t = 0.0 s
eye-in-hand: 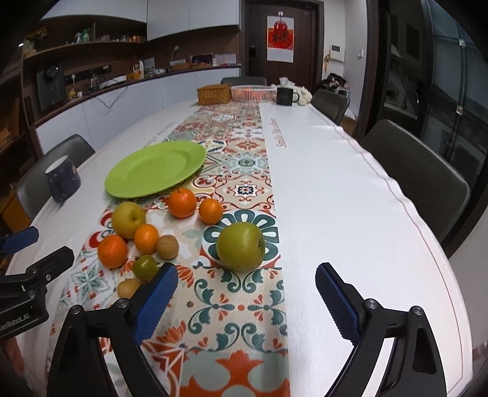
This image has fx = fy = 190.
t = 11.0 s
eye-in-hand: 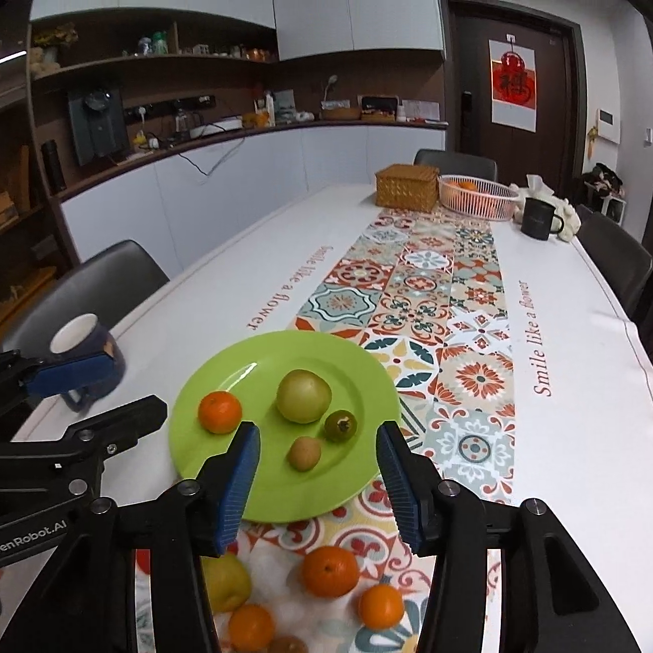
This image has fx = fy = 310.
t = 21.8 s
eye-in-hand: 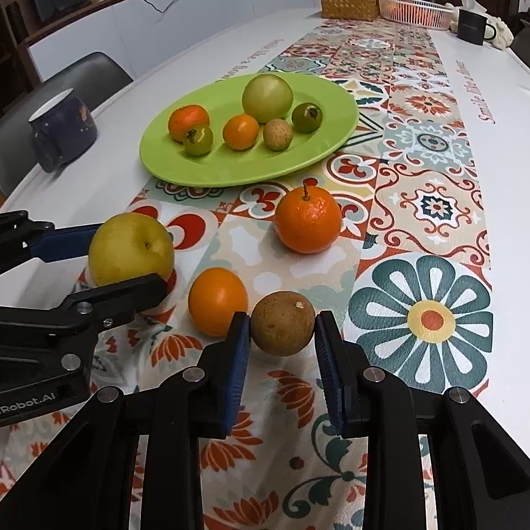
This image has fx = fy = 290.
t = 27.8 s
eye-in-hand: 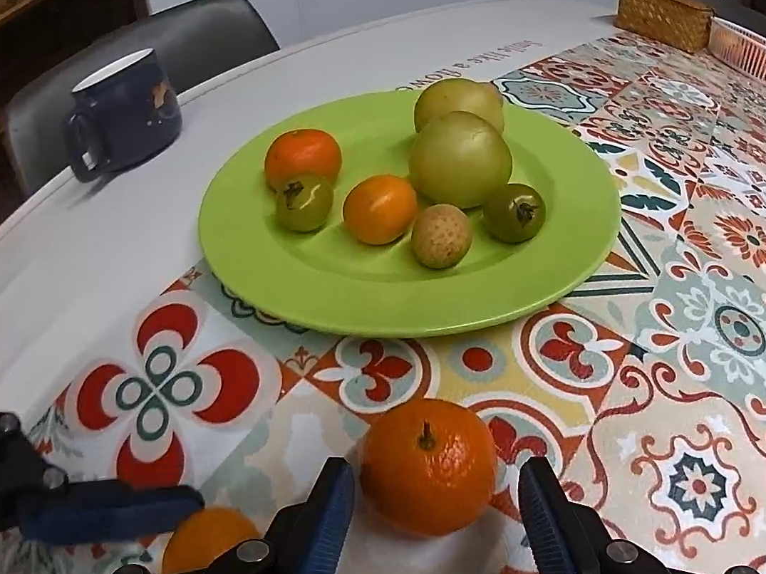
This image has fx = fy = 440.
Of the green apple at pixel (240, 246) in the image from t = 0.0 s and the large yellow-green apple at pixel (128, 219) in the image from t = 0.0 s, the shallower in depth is the green apple.
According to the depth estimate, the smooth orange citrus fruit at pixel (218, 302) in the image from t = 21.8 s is 0.141 metres from the camera.
